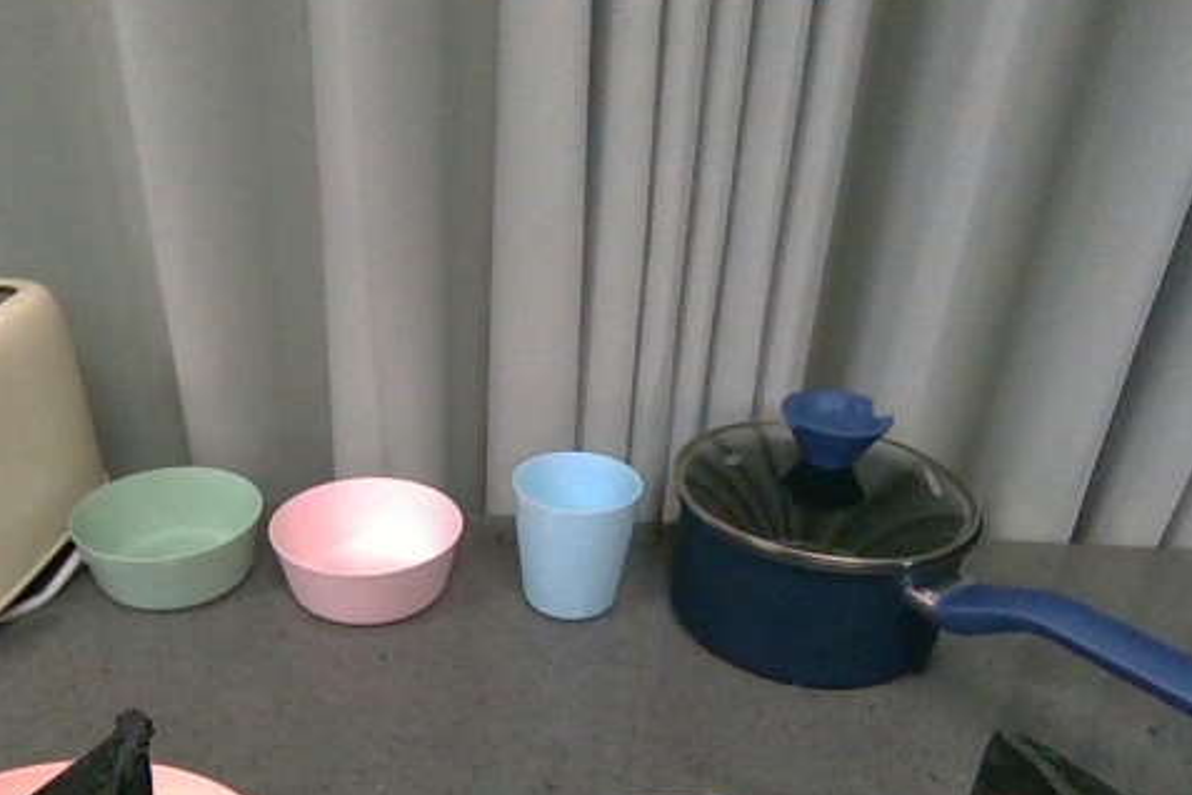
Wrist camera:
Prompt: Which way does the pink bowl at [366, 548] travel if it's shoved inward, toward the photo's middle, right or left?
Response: Right

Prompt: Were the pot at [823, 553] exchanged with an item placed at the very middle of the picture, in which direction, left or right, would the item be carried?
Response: Right

